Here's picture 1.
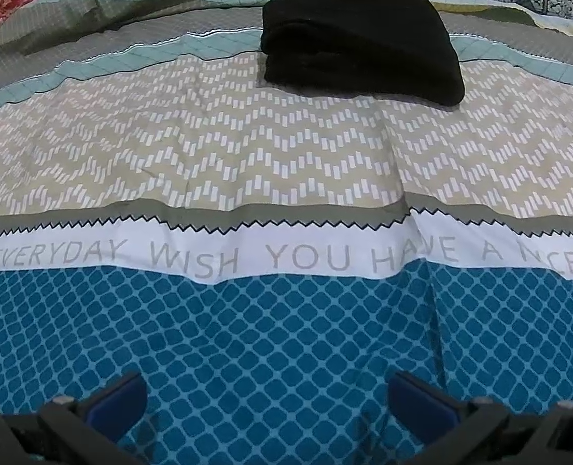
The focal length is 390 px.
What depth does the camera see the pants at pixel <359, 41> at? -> 32.6 cm
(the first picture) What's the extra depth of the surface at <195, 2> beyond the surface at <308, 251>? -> 30.3 cm
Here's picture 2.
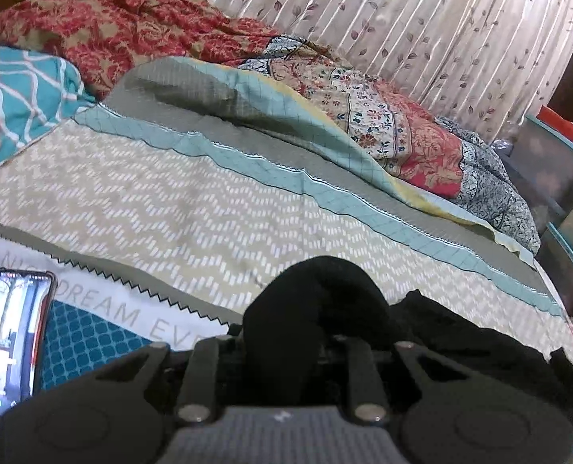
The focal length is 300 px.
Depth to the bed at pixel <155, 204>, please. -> 33.2 cm
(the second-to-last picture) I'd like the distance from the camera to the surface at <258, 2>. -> 53.4 cm
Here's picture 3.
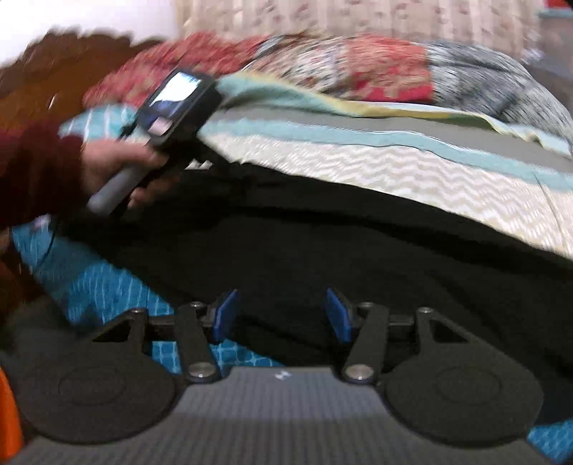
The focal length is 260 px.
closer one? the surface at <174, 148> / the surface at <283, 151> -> the surface at <174, 148>
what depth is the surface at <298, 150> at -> 49.3 cm
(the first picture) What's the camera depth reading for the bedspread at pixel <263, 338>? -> 20.1 cm
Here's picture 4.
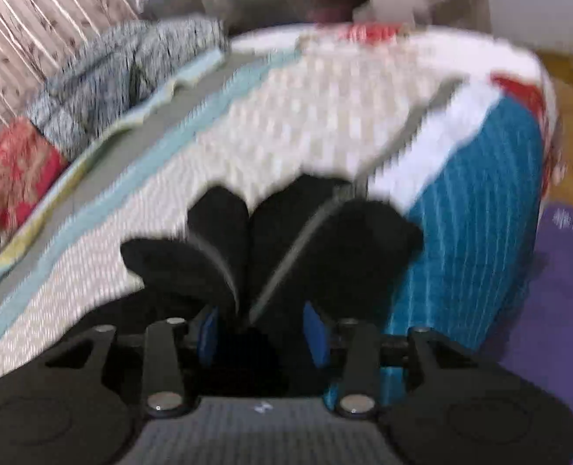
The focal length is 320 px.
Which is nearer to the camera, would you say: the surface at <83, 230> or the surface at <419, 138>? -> the surface at <419, 138>
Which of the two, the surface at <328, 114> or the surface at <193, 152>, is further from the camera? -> the surface at <193, 152>
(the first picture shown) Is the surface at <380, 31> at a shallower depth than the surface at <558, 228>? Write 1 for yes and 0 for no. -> 0
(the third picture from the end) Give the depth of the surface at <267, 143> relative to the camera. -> 58.5 cm
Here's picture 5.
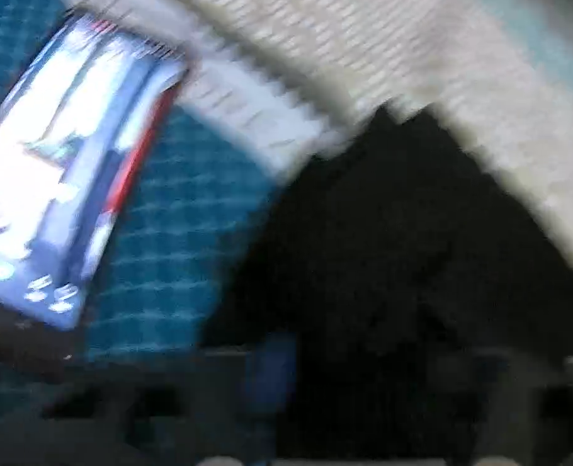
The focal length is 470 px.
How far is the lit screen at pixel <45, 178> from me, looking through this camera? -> 14.4 cm
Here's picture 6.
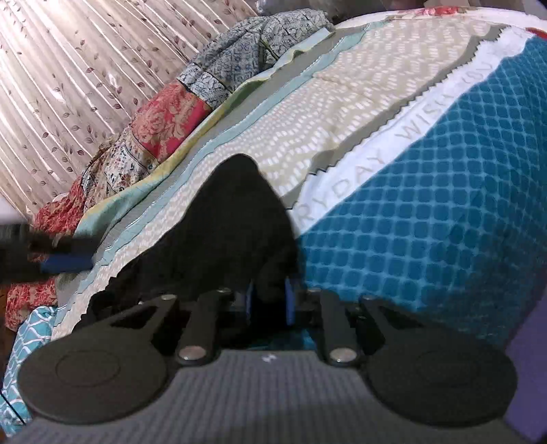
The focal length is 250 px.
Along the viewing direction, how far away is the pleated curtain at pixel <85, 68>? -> 92.0 cm
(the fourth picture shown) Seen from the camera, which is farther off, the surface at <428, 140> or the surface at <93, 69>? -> the surface at <93, 69>
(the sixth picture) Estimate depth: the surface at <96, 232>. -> 70.2 cm
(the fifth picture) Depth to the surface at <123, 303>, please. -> 14.2 cm
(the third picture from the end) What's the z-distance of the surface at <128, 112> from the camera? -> 64.3 cm
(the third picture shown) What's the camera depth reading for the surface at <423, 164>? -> 35.4 cm
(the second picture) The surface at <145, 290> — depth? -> 23.2 cm
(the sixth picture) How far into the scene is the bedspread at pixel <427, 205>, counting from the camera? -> 12.7 cm
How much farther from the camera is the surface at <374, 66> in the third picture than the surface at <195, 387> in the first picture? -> 39.1 cm
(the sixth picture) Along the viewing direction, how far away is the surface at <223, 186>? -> 23.3 cm
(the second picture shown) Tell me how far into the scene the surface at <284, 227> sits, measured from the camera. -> 38.5 cm
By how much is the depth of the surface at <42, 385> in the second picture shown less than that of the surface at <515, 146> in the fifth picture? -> 13.2 cm
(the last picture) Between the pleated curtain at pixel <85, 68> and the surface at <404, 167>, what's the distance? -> 151.7 cm
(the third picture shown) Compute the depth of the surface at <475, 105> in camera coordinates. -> 50.4 cm
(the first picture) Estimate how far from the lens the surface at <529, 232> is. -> 24.5 cm
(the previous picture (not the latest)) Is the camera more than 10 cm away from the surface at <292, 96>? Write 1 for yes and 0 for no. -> 1
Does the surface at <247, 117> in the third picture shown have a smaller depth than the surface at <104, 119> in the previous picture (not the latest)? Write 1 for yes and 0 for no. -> 0
